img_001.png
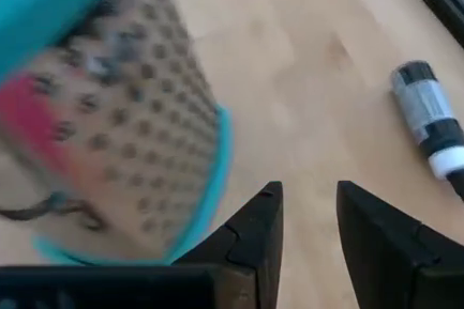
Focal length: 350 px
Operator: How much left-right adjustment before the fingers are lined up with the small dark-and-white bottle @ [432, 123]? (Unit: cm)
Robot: 11cm right.
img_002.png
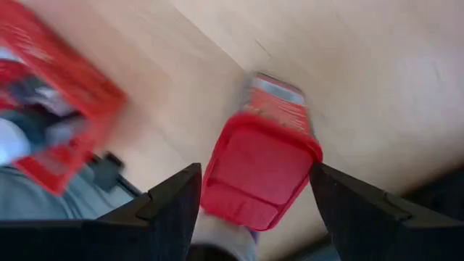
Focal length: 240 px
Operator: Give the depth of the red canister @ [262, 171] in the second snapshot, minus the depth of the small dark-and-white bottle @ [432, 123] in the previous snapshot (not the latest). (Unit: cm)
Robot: -15cm.
